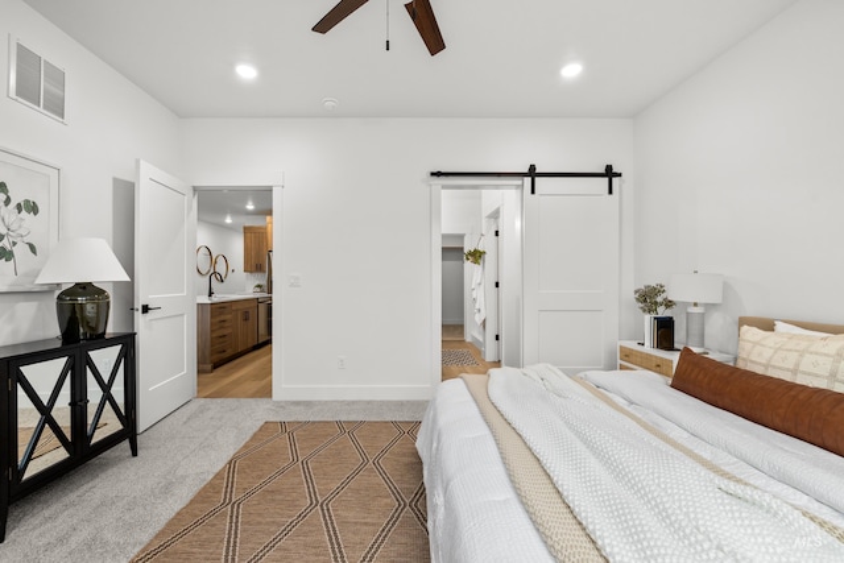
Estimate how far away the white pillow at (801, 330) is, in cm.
188.4
